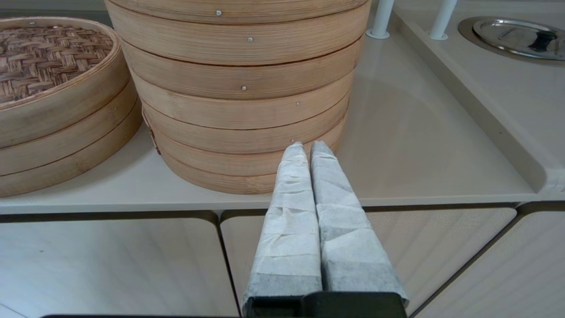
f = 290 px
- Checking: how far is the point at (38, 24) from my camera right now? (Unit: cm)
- About 44.7 cm.
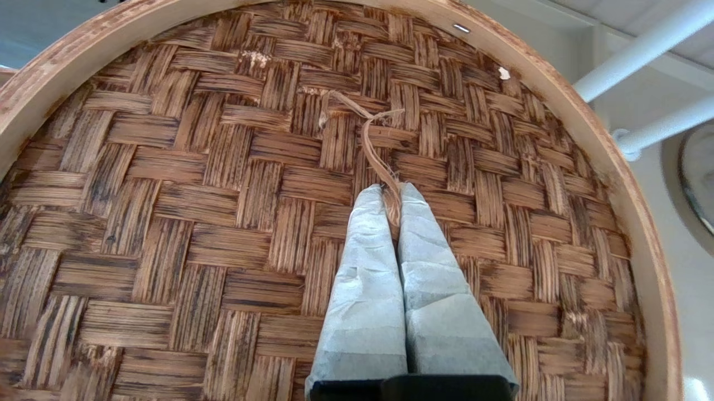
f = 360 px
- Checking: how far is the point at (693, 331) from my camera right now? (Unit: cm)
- About 55.4 cm.
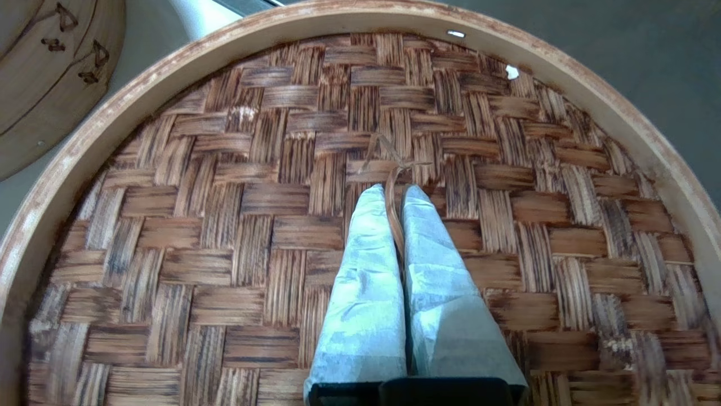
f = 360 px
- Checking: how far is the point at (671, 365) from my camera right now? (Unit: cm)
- About 13.1 cm.
